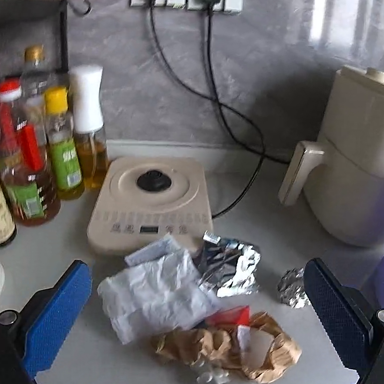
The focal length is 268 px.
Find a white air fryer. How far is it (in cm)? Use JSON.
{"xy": [378, 161], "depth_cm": 29.4}
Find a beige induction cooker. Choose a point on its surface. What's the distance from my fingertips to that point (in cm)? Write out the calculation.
Where the fingertips would meet: at (195, 257), depth ≈ 13.1 cm
Beige induction cooker: at (152, 205), depth ≈ 39.2 cm
Forward = object depth - fingertip depth = 39.2 - 13.1 = 26.1 cm
Right of the fingertips ≈ -6.3 cm
Down from the fingertips ≈ -1.0 cm
Total distance = √(forward² + right² + down²) = √(26.1² + (-6.3)² + (-1.0)²) = 26.9 cm
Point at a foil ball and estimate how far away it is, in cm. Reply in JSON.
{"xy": [291, 286], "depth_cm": 28.2}
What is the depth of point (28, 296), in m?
0.264
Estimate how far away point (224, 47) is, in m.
0.403
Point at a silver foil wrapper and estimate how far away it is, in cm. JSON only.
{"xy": [229, 267], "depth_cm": 29.9}
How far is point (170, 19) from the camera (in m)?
0.370
